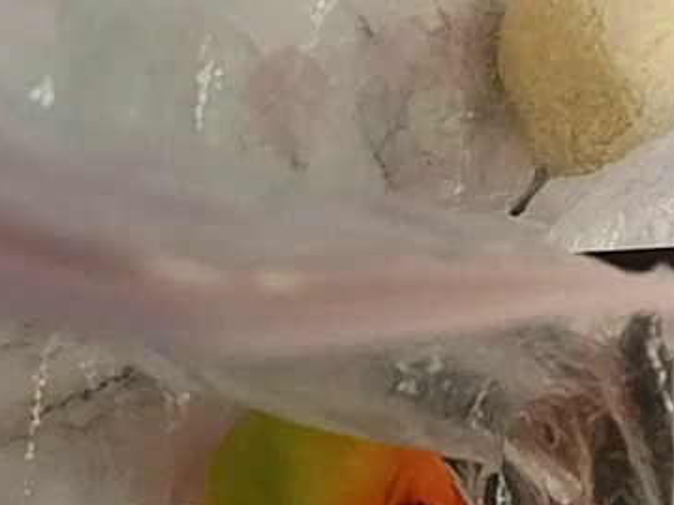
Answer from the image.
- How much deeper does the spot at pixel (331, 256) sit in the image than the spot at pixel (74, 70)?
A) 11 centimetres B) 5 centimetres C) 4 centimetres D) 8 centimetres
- B) 5 centimetres
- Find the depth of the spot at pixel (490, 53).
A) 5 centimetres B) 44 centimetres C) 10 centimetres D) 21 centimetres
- D) 21 centimetres
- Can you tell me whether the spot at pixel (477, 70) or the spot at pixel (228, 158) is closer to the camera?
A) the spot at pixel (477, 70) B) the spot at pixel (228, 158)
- B) the spot at pixel (228, 158)
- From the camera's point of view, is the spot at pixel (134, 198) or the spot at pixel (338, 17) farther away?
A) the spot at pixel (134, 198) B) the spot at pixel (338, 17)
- B) the spot at pixel (338, 17)
